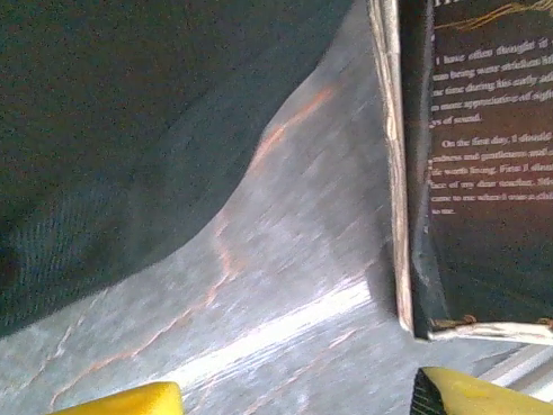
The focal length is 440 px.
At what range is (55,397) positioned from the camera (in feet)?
0.625

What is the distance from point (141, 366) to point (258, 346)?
0.184ft

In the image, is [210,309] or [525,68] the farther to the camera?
[210,309]

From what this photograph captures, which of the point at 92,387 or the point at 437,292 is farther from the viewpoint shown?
the point at 437,292

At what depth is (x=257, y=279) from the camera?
218mm

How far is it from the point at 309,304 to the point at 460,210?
88mm

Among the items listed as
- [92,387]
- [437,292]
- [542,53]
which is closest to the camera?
[542,53]

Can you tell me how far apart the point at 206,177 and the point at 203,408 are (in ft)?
0.368

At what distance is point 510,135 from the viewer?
18.1cm

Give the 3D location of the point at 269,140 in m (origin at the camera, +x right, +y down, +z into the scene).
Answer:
(-0.003, -0.033, 0.218)

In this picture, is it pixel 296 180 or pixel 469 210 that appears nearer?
pixel 469 210

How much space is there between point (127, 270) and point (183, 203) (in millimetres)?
38

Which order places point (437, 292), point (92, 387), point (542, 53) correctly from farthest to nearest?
point (437, 292), point (92, 387), point (542, 53)

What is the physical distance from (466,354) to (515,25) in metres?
0.188

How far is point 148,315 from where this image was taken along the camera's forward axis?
7.95 inches

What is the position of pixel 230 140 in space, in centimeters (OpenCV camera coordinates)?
(-2.1, -3.0, 20.2)

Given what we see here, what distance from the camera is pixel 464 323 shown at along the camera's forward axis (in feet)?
0.725

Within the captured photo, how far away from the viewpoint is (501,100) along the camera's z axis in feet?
0.586

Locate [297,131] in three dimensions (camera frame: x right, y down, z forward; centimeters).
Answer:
(1.1, -3.8, 22.3)

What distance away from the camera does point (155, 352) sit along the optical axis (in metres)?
0.204

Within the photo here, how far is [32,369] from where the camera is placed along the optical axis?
0.187 meters

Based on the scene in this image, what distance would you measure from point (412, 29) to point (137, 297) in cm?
16.6

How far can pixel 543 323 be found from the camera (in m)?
0.199
